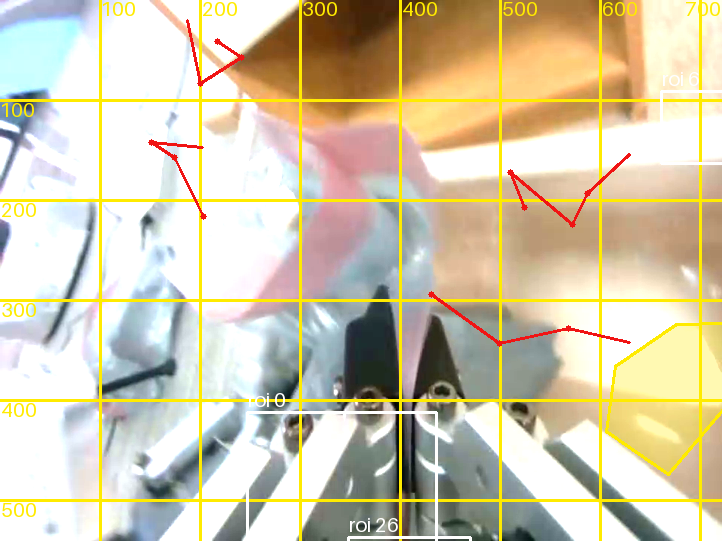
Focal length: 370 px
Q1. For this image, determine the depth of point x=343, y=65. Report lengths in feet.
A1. 2.1 ft

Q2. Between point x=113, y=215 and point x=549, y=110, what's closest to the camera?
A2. point x=549, y=110

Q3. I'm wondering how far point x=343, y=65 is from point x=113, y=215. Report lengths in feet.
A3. 4.1 ft

